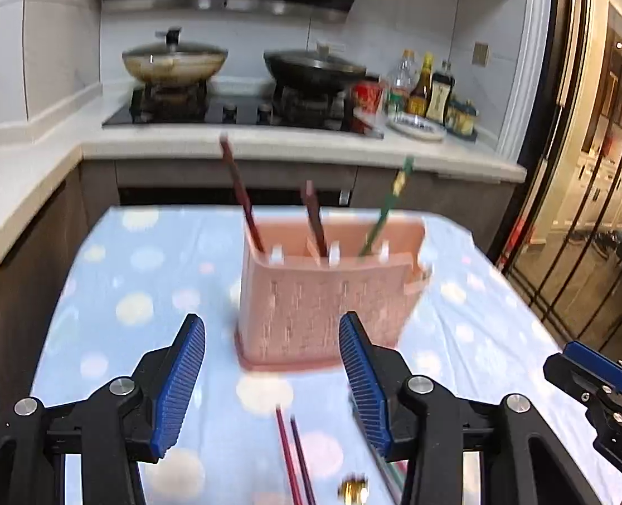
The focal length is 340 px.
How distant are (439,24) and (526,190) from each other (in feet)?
2.610

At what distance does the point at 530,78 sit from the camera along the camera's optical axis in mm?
879

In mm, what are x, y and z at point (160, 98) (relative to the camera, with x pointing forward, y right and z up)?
(862, -435, 452)

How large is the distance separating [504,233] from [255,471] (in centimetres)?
122.3

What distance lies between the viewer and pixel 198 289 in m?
0.408

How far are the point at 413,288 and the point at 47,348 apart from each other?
39.0cm

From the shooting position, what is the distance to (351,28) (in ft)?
3.699

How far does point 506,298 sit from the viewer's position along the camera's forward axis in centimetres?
51.2

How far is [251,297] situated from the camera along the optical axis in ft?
0.914

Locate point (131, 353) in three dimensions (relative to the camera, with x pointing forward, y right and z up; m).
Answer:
(0.310, -0.182, -0.109)

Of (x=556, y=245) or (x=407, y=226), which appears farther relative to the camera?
(x=556, y=245)

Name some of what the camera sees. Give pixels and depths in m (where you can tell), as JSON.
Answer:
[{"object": "stove", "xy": [236, 111]}, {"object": "gold spoon", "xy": [361, 501], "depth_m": 0.237}, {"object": "pink perforated utensil holder", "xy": [325, 298], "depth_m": 0.286}, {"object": "green chopstick", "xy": [386, 209], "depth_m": 0.328}]

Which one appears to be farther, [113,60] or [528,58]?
[113,60]

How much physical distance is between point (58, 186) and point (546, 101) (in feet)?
4.645

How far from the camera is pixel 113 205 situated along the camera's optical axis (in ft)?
2.411

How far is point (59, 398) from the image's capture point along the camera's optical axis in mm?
241

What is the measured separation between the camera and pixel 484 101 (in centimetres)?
113.1

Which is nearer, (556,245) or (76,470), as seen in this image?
(76,470)
